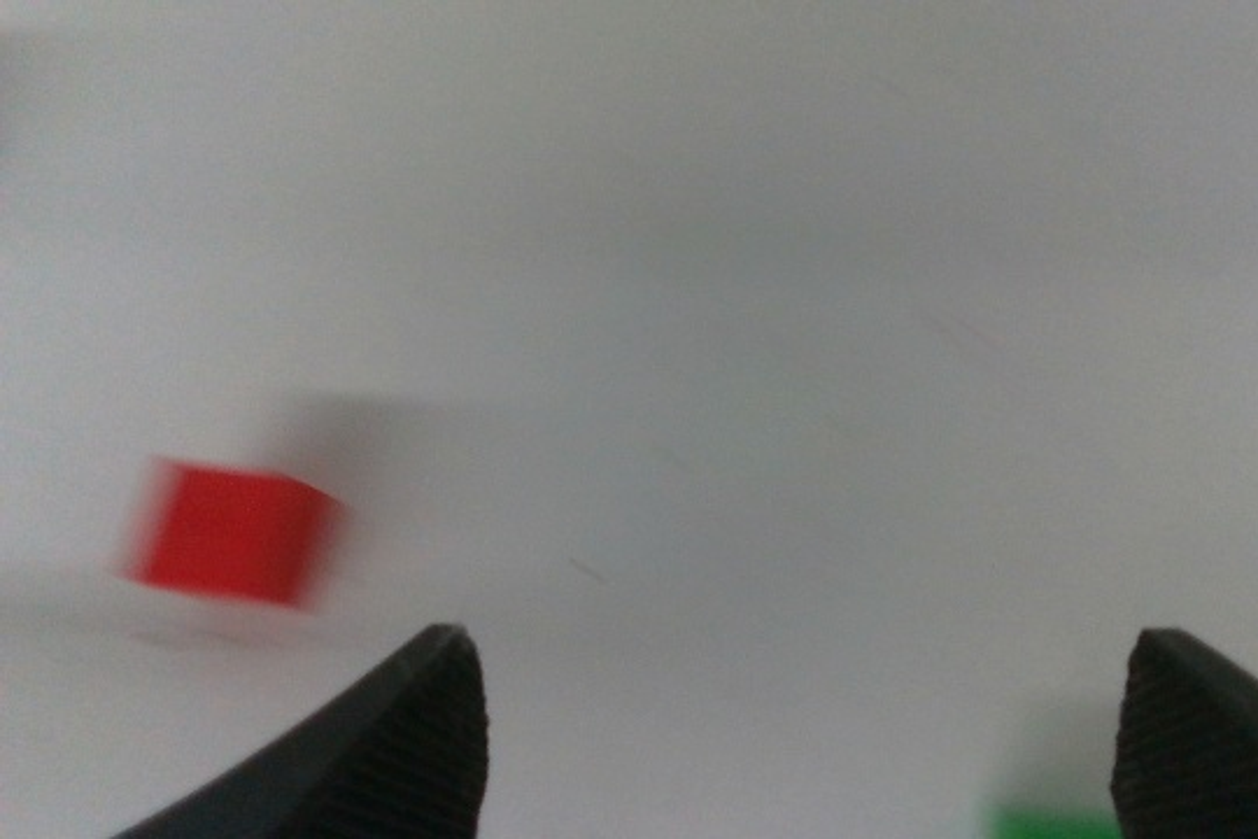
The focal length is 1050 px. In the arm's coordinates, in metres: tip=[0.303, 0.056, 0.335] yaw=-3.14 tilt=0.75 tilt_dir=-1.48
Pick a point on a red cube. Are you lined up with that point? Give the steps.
Red cube: at (236, 546)
Going straight down, the gripper lands at: (824, 820)
Error right in the image ≈ -0.225 m
Error up in the image ≈ 0.096 m
Image right, in the arm's axes = (cos(yaw), sin(yaw)) = (cos(-3.14), sin(-3.14)) = (-1.000, -0.002)
Image up, in the arm's axes = (-sin(yaw), cos(yaw)) = (0.002, -1.000)
Move = error right × image right + error up × image up = -0.225 × (-1.000, -0.002) + 0.096 × (0.002, -1.000) = (0.225, -0.096) m
Target = tip + move = (0.303, 0.056) + (0.225, -0.096) = (0.528, -0.040) m
Length of the move = √(0.225² + (-0.096)²) = 0.245 m
Lined up (within 0.02 m)? 0.245 ≥ 0.02, so no
